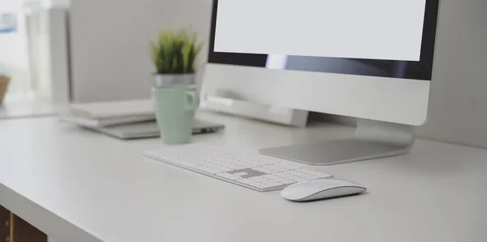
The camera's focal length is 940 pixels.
distance from camera to the mint green pot - 5 ft.
approx. length of the white keyboard - 1 ft.
nearest to cam (the computer mouse at pixel <321, 189>|the notebook at pixel <109, 113>) - The computer mouse.
closer to viewer the laptop vs the white keyboard - The white keyboard.
